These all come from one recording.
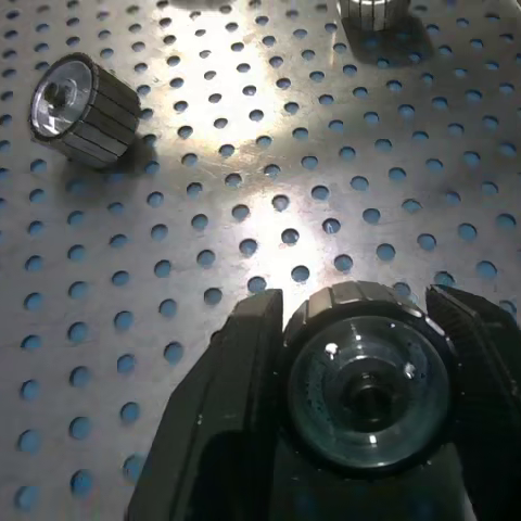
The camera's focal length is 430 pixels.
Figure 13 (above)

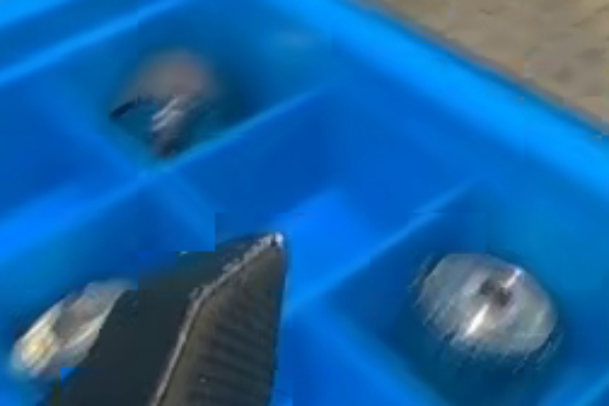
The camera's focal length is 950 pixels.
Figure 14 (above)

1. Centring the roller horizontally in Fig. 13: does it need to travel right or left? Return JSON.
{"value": "right"}
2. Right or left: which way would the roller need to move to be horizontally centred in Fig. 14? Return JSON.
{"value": "left"}
